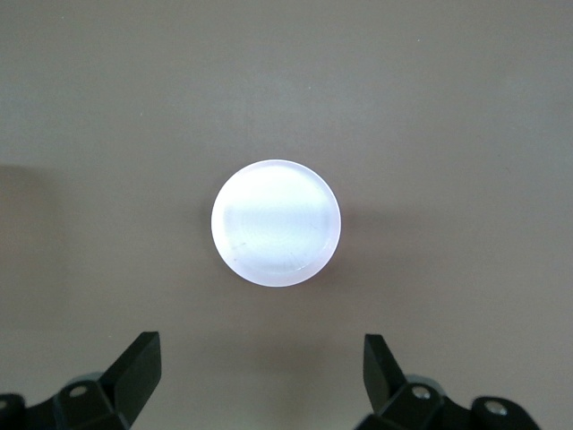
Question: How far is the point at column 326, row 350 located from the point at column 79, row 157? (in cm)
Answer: 47.5 centimetres

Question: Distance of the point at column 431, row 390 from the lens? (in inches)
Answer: 4.1 inches

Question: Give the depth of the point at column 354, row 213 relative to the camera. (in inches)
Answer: 20.1 inches

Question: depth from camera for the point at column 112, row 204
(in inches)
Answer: 20.2 inches

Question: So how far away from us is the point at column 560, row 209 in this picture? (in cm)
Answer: 50.5 centimetres

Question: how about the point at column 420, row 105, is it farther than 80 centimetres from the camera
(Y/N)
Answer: N

